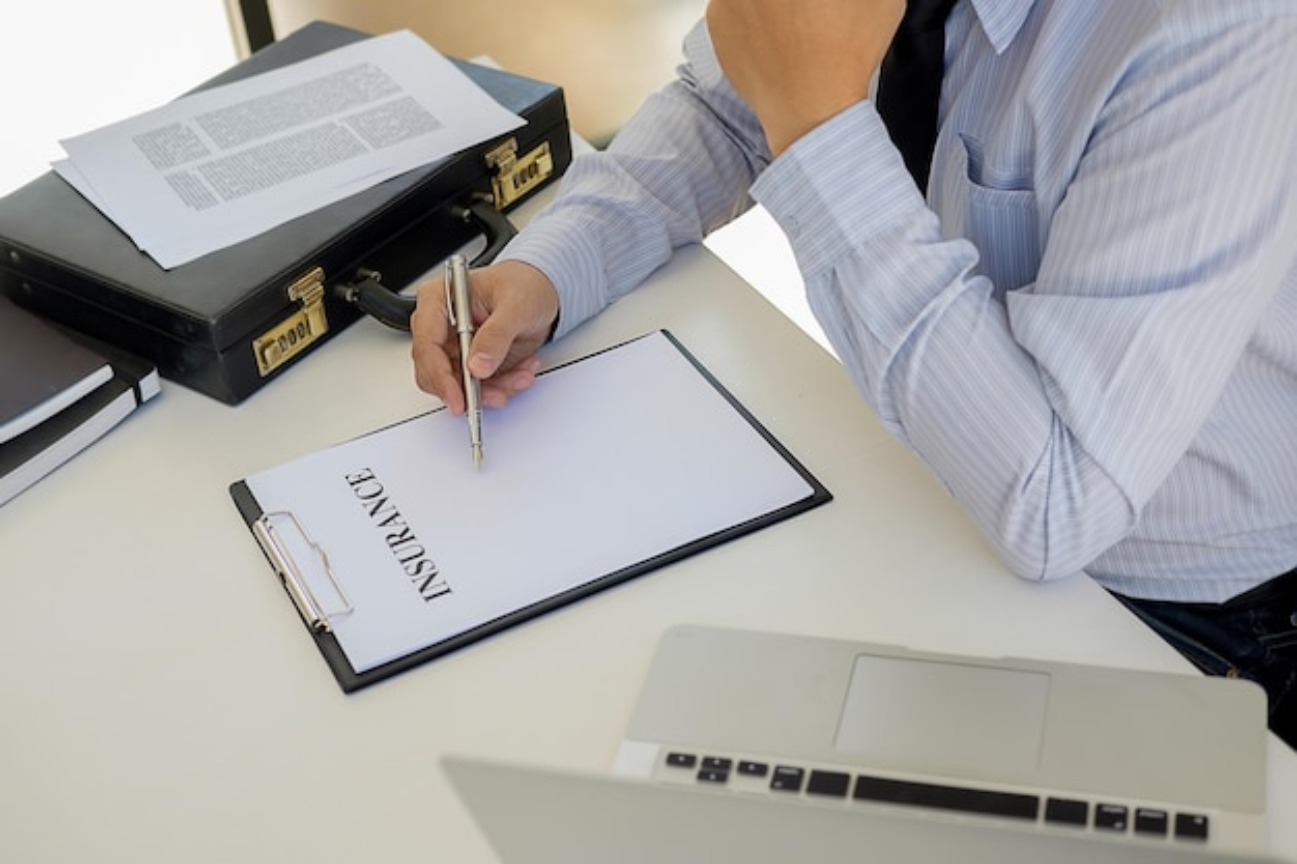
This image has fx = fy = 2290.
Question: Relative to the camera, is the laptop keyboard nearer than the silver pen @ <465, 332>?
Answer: yep

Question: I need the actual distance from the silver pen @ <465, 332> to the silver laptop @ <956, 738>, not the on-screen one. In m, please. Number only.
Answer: 0.41

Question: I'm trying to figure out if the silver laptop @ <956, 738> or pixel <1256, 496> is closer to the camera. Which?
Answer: silver laptop @ <956, 738>

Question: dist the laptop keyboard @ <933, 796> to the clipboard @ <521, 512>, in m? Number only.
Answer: 0.31

